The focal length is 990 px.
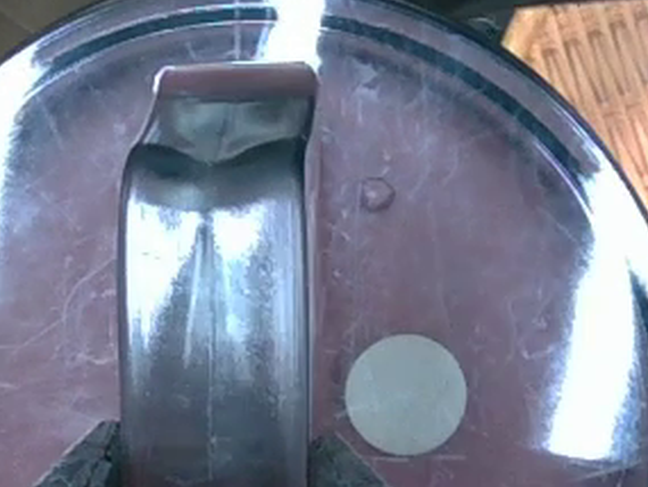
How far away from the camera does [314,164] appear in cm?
14.4

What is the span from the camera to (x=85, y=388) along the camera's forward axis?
6.20 inches

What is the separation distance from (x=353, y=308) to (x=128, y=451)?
2.12 inches

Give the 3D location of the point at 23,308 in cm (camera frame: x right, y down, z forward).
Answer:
(-5.0, 1.1, 15.8)

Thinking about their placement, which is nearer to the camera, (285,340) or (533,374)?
(285,340)

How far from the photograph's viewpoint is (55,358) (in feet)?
0.52

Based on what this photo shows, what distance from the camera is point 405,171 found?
162 millimetres

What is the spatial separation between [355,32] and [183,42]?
0.03 m

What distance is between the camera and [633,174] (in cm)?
32.3

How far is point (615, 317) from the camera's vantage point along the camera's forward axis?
0.16 m

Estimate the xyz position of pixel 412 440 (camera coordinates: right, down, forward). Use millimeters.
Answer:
(15, 33, 165)

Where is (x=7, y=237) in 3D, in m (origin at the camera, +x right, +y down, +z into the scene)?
(-0.052, -0.001, 0.158)

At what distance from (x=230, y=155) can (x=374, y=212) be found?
41mm

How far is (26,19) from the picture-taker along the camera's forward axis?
11.25 inches

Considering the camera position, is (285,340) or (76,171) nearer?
(285,340)

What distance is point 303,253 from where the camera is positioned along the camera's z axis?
125 millimetres

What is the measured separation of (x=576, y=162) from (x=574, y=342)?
2.9cm

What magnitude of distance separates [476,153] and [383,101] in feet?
0.06

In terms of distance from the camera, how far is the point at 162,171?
0.411 feet
